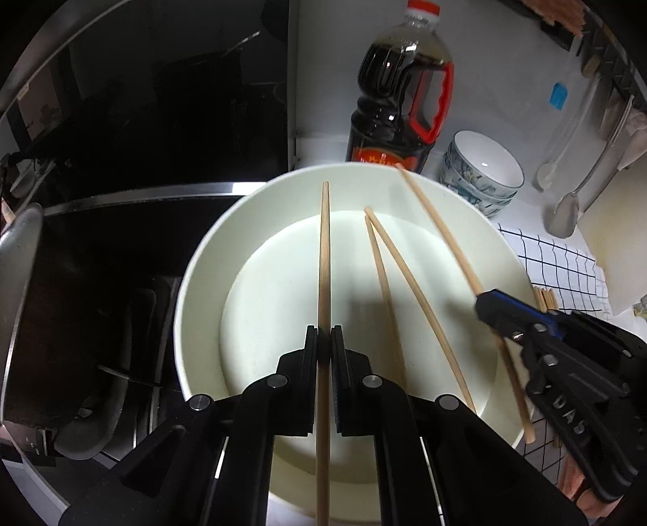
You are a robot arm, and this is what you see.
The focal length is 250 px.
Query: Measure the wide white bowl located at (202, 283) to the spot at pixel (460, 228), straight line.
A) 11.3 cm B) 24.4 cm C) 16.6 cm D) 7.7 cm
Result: B
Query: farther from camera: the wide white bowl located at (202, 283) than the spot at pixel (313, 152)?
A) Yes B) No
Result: B
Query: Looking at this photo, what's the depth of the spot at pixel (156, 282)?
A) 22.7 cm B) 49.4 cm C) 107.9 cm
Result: A
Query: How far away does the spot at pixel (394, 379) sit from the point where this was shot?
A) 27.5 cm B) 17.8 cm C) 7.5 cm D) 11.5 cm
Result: B
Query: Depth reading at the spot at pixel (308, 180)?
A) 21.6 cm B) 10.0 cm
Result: A
